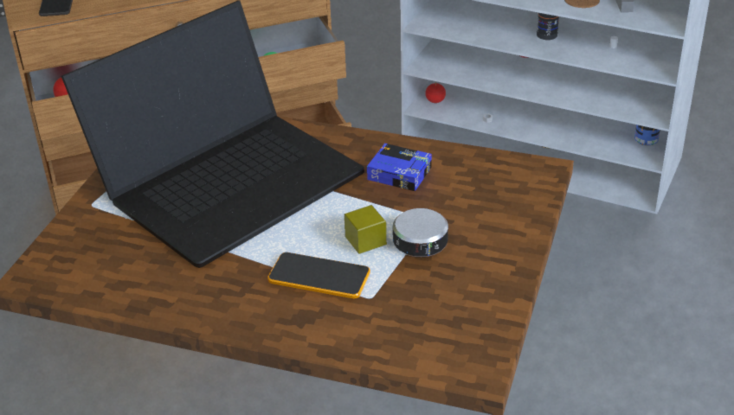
the can located at (420,233) width estimate (m):
0.08
the box located at (399,167) width estimate (m):
0.09
depth at the can located at (420,233) (m):
1.67
the cube located at (365,229) z-depth (m):
1.66
